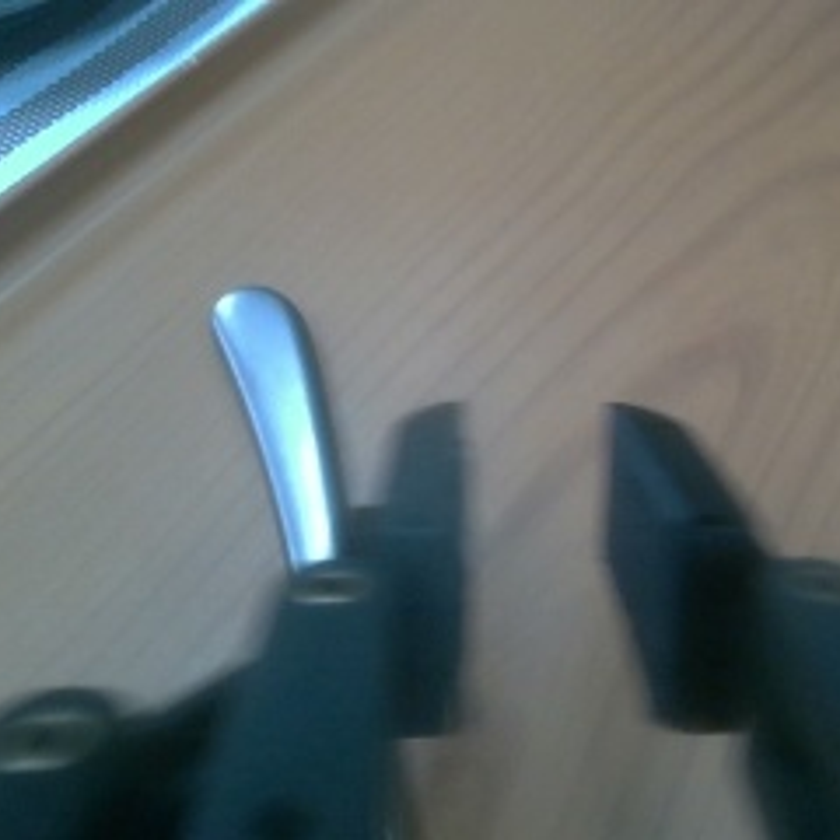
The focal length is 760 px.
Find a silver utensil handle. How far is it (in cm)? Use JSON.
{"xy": [274, 411], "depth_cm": 15.1}
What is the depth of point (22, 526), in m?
0.139
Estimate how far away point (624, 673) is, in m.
0.137
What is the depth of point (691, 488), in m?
0.087
